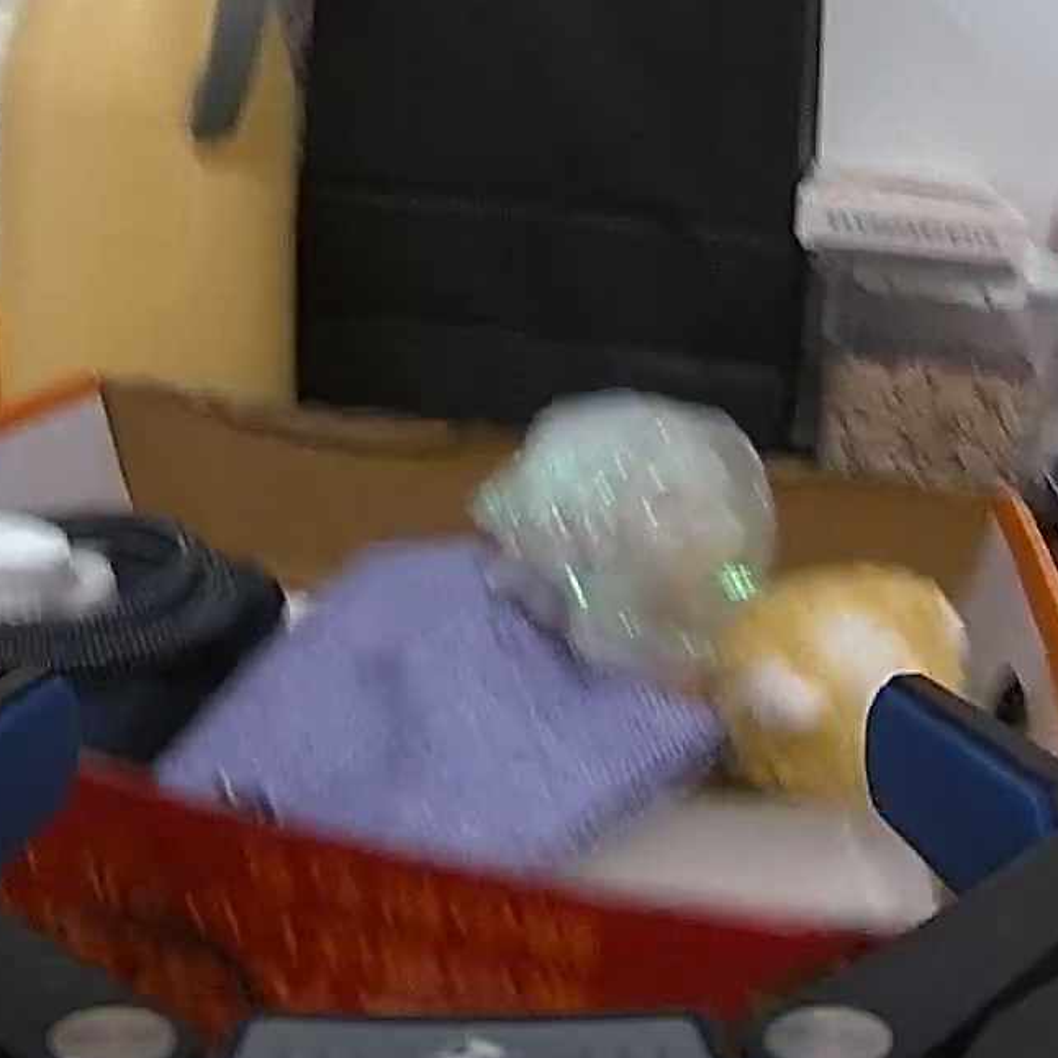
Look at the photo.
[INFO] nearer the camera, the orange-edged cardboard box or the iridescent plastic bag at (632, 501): The orange-edged cardboard box
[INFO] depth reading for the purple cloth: 25.5 cm
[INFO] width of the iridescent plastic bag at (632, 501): 6.1 cm
